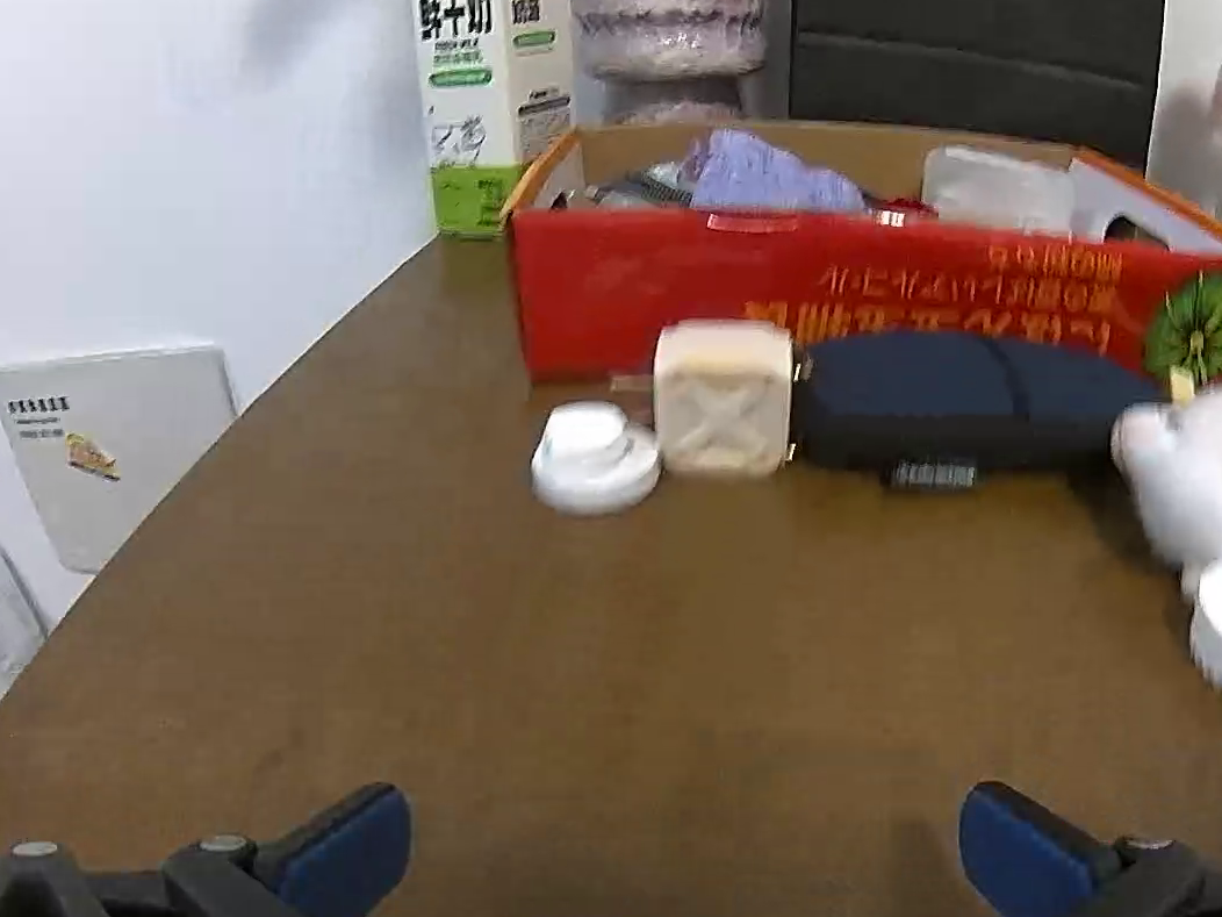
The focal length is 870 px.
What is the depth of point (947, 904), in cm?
16.0
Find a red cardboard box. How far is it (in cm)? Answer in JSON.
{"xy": [884, 294], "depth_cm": 30.9}
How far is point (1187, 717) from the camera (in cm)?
19.5
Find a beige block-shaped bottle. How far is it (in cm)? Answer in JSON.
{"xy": [724, 413], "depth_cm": 26.9}
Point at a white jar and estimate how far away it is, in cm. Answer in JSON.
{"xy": [596, 459], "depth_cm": 26.4}
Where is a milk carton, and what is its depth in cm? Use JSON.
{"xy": [489, 79], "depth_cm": 44.1}
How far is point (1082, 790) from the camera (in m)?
0.18
